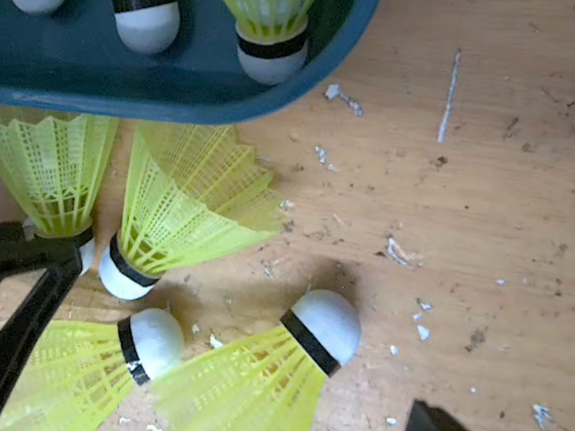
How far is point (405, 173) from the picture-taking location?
213mm

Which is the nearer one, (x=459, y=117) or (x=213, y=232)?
(x=213, y=232)

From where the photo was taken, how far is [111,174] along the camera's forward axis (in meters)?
0.22

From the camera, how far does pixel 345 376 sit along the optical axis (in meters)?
0.23

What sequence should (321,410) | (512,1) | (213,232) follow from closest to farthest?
(213,232) → (512,1) → (321,410)

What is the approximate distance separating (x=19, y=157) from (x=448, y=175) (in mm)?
162

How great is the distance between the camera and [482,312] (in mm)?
219

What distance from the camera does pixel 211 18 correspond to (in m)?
0.20

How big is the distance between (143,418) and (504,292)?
6.09 inches

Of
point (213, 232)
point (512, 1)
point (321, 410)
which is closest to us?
point (213, 232)

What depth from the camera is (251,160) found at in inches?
8.39

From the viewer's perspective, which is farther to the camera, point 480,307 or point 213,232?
point 480,307

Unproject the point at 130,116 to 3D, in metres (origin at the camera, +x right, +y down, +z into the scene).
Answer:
(-0.049, -0.029, 0.152)

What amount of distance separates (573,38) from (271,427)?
0.17 metres

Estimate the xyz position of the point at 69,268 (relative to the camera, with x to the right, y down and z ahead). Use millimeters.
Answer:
(-86, 20, 191)

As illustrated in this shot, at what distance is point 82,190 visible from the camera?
195 millimetres

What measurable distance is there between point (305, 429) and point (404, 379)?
1.81 inches

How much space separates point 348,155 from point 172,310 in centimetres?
9.7

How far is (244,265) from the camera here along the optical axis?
22.1cm

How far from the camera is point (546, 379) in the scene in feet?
0.72

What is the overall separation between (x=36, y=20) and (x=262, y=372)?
0.17 metres

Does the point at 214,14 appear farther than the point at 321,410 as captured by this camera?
No

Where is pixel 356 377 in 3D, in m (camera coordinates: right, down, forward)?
(0.023, 0.059, 0.226)
